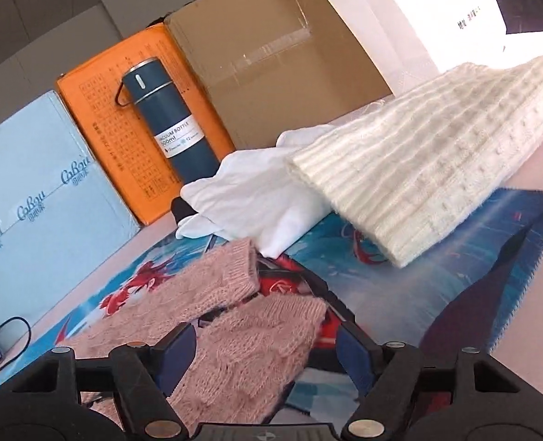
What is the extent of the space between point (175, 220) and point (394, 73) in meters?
0.364

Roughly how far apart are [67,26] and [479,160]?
4433 mm

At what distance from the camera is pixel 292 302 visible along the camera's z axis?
18.5 cm

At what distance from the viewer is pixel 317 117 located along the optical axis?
55.4 centimetres

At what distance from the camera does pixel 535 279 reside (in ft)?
0.441

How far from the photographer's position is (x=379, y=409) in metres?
0.060

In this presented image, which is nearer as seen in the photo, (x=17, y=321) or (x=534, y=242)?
(x=534, y=242)

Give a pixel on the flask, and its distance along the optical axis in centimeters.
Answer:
(171, 123), 46.2 centimeters

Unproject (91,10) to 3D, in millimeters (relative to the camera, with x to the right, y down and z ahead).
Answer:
(-2104, -2567, 3154)

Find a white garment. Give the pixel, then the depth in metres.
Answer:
[248, 198], 0.353 metres

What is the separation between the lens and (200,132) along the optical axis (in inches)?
19.15

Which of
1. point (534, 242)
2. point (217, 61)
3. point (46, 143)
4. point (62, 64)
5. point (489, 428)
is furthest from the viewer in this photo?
point (62, 64)

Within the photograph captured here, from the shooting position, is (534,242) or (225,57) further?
(225,57)

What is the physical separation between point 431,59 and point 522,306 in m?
0.355

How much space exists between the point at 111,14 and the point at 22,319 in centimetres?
417.7

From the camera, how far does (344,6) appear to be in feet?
1.358

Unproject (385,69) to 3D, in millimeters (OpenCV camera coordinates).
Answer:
(160, -215, 434)

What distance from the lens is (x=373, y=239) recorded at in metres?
0.196

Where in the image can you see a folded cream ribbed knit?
(438, 161)

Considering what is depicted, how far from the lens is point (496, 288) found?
14.4 centimetres
